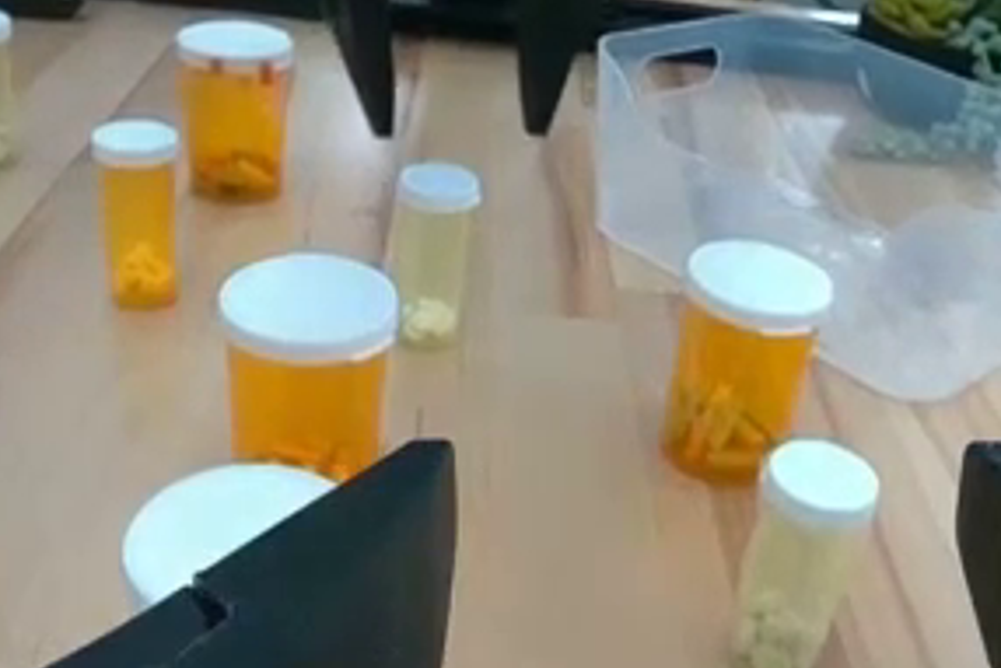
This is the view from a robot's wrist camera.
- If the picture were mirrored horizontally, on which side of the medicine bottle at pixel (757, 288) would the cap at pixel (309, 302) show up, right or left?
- right
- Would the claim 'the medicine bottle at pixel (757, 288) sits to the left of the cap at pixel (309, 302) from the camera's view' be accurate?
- no
